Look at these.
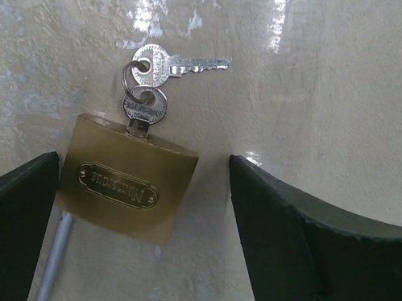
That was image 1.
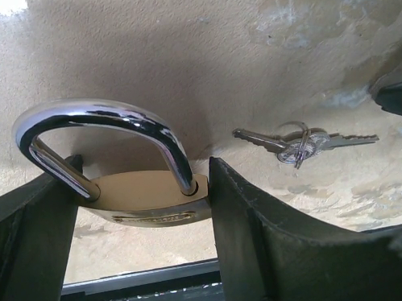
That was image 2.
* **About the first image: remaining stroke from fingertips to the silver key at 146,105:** 0.7 in.
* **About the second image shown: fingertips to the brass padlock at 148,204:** 1.1 in.
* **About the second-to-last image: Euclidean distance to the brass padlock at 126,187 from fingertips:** 0.6 in.
